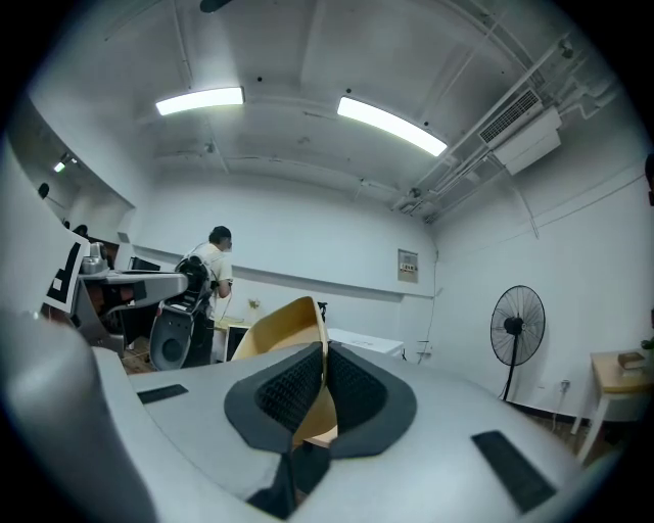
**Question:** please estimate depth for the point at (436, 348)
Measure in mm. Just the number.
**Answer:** 2208

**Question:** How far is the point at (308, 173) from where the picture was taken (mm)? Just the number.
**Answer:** 2346

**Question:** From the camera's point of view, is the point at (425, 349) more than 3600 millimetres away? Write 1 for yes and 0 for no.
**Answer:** 0

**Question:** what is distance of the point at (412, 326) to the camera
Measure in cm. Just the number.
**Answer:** 240.7

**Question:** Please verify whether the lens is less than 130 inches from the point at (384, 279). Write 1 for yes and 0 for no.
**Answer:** 1

